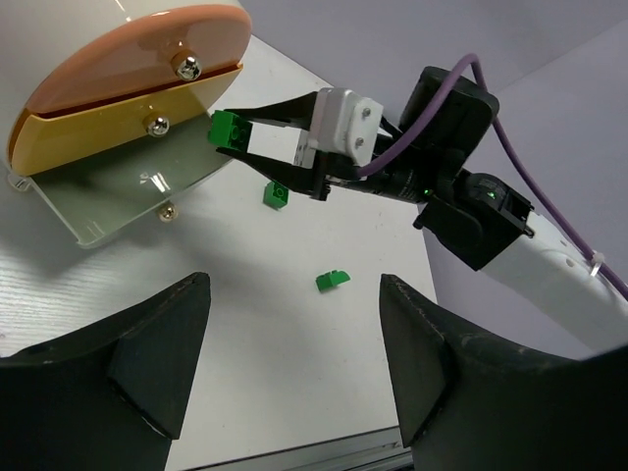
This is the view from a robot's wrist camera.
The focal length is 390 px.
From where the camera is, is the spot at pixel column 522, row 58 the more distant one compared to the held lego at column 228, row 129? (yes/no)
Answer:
yes
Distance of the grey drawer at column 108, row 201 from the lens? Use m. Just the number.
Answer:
0.349
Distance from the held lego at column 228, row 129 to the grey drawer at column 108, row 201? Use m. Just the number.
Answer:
0.128
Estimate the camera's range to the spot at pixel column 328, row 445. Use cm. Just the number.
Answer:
53.8
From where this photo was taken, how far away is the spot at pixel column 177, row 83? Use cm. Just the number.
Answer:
33.1
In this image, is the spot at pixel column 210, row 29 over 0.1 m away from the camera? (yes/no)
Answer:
yes
